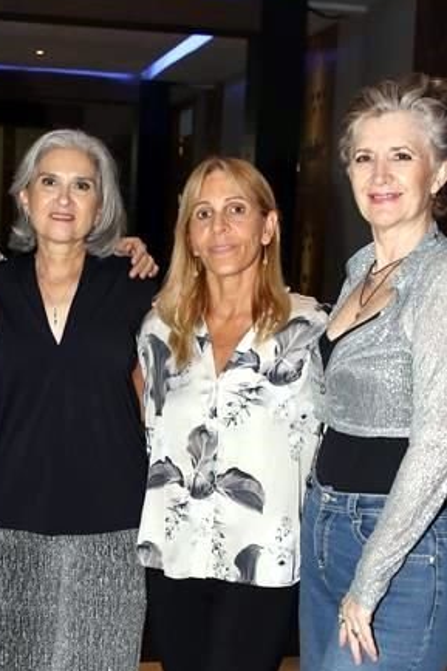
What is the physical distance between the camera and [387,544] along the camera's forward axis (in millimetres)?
1729

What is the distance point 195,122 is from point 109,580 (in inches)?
482

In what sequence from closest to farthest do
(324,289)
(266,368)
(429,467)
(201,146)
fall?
(429,467)
(266,368)
(324,289)
(201,146)

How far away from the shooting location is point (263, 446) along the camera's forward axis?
2.05 meters

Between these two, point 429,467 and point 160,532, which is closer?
point 429,467

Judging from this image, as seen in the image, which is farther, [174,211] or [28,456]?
[174,211]

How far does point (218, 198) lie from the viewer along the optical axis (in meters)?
2.16

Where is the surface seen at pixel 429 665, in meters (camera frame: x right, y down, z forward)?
(0.33, 0.53, 1.80)

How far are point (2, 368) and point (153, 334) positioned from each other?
0.31 meters

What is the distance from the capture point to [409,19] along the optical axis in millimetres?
8651

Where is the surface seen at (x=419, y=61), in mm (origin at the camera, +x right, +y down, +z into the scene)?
(1418, -1991, 8456)

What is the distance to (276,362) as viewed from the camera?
2083mm

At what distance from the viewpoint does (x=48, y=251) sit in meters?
2.28

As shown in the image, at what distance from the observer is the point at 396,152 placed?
6.22ft

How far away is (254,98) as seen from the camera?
29.5 ft

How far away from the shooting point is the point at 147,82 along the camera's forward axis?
14191 millimetres

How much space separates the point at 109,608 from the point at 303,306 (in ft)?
2.44

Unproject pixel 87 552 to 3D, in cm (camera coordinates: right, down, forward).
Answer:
(-28, 45, 224)

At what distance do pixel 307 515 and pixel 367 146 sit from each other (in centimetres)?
64

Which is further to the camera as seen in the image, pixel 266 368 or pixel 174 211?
pixel 174 211

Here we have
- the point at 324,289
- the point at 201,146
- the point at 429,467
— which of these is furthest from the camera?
the point at 201,146

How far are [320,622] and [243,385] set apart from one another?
0.45 metres

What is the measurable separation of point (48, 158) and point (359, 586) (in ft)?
3.51
